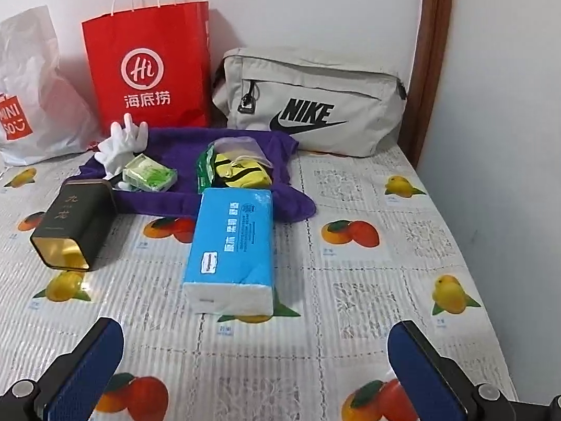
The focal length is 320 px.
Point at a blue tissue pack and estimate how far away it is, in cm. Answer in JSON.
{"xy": [227, 279], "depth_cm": 30.4}
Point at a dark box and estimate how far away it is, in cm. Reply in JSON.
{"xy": [67, 239], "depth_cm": 33.3}
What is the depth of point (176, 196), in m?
0.432
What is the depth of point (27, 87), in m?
0.436
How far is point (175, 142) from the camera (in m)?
0.589
